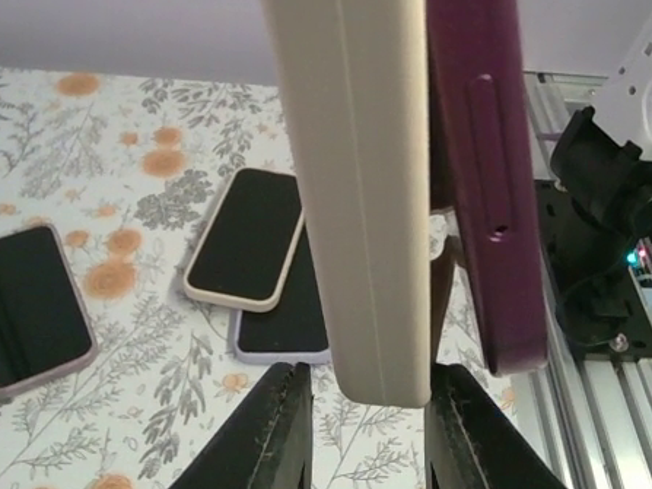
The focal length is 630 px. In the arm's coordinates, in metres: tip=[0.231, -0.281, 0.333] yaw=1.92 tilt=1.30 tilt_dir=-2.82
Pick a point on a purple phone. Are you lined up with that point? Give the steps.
Purple phone: at (483, 114)
Going straight down, the gripper lands at: (369, 398)
Gap right in the picture: about 0.007 m
Gap up in the picture: about -0.004 m
Picture right, in the arm's axes = (cos(yaw), sin(yaw)) = (cos(1.92), sin(1.92)) = (-0.342, 0.940)
Picture up, in the arm's axes = (-sin(yaw), cos(yaw)) = (-0.940, -0.342)
Move = gap right * picture right + gap up * picture up = 0.007 * (-0.342, 0.940) + (-0.004) * (-0.940, -0.342) = (0.001, 0.008) m
Goal = tip + move = (0.231, -0.281) + (0.001, 0.008) = (0.232, -0.273) m
Length of the move = sqrt(0.001^2 + 0.008^2) = 0.008 m
Lined up (within 0.02 m)? 0.008 < 0.02, so yes
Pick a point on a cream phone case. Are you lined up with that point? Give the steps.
Cream phone case: at (342, 114)
Going straight down, the gripper lands at: (369, 398)
Gap right in the picture: about -0.006 m
Gap up in the picture: about -0.005 m, after correcting for the viewing angle (in raw pixels, the point is above the landing spot)
Picture right, in the arm's axes = (cos(yaw), sin(yaw)) = (cos(1.92), sin(1.92)) = (-0.342, 0.940)
Picture up, in the arm's axes = (-sin(yaw), cos(yaw)) = (-0.940, -0.342)
Move = gap right * picture right + gap up * picture up = -0.006 * (-0.342, 0.940) + (-0.005) * (-0.940, -0.342) = (0.007, -0.004) m
Goal = tip + move = (0.231, -0.281) + (0.007, -0.004) = (0.238, -0.285) m
Length of the move = sqrt(0.007^2 + (-0.004)^2) = 0.008 m
Lined up (within 0.02 m)? 0.008 < 0.02, so yes
